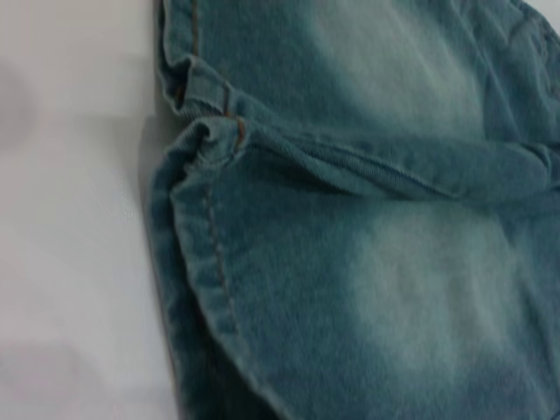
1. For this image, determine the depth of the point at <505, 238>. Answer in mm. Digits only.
337
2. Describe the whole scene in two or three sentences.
A blue denim garment, probably shorts or jeans, lies on a plain white surface. It has pale faded patches, a stitched hem along its left edge and a thick fold running across the middle. The view is close up and a bit blurry, and the garment runs out of frame on the right.
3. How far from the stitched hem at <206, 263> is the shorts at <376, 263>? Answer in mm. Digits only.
95
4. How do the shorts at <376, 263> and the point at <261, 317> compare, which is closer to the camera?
point at <261, 317>
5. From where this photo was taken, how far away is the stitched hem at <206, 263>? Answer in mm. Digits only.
182
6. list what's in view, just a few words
blue denim garment, white surface
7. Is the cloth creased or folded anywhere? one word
Yes
